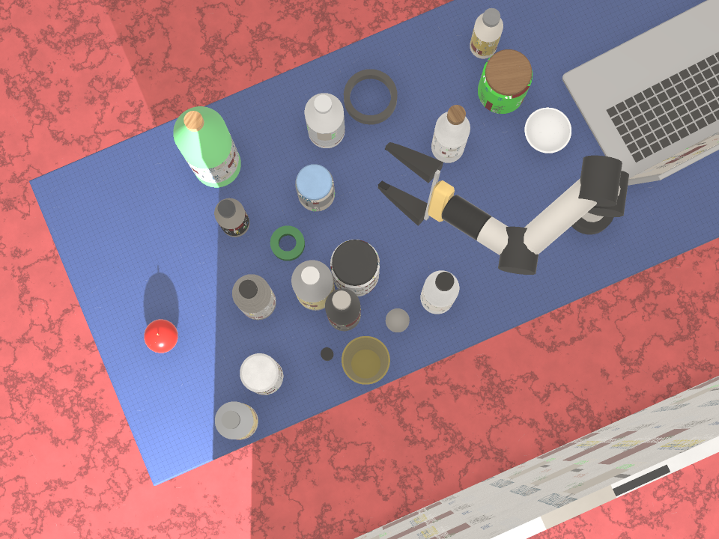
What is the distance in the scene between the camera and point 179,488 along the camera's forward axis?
9.632 ft

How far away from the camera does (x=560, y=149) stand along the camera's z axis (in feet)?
7.373

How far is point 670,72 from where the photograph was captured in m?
2.275

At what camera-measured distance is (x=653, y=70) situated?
2.275 metres

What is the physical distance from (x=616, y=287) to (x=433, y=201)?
1.031 m

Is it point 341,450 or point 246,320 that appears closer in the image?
point 246,320

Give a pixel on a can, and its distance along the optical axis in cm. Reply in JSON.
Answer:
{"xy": [261, 374], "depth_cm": 209.3}

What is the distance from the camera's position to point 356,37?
3.087 m

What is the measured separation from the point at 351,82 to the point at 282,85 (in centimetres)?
13.0

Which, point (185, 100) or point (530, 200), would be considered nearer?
point (530, 200)

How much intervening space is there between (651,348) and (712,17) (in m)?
0.949

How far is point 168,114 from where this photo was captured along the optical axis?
306.3 centimetres

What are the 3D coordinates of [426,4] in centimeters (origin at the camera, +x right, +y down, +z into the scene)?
(16.7, -66.1, 309.8)

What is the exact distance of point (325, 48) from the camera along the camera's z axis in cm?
308.4

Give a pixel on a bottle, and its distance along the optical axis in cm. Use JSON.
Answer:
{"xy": [312, 284], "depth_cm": 202.4}

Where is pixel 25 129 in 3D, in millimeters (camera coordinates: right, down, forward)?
(-823, -346, 3060)

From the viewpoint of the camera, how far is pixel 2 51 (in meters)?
3.088

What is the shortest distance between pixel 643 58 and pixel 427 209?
511 mm

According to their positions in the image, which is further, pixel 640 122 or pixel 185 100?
pixel 185 100
